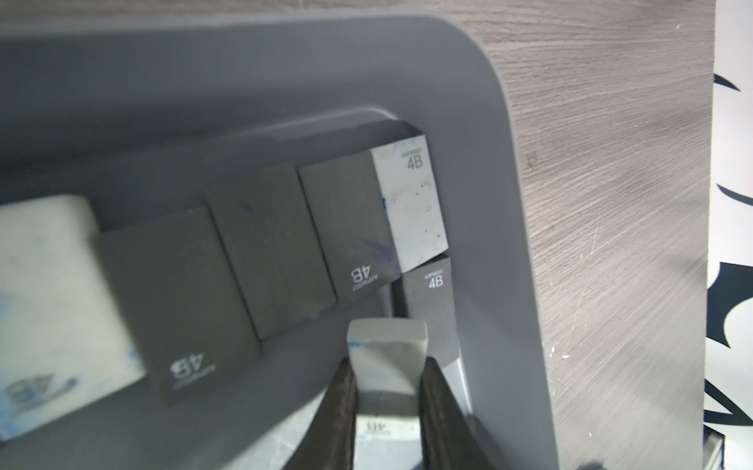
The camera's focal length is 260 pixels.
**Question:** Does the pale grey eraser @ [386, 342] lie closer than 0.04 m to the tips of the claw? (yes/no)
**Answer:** yes

